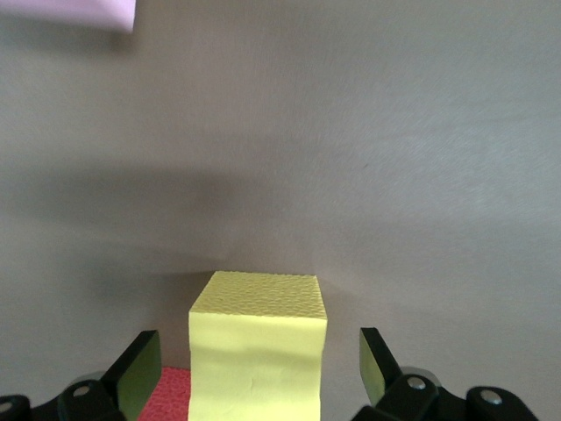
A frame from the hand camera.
Q: Of the two sideways gaps around the pink cube @ (103, 13), is the gap to the left border the larger one?
a: no b: yes
A: a
Q: If the yellow block @ (258, 324) were pushed directly away from the pink cube @ (103, 13), would it move to the left or right in the image?
a: left b: right
A: b
Q: Sweeping a ruler's edge bottom-to-top across the picture, which object does it meet first, the yellow block @ (258, 324) or the pink cube @ (103, 13)?
a: the pink cube b: the yellow block
A: b
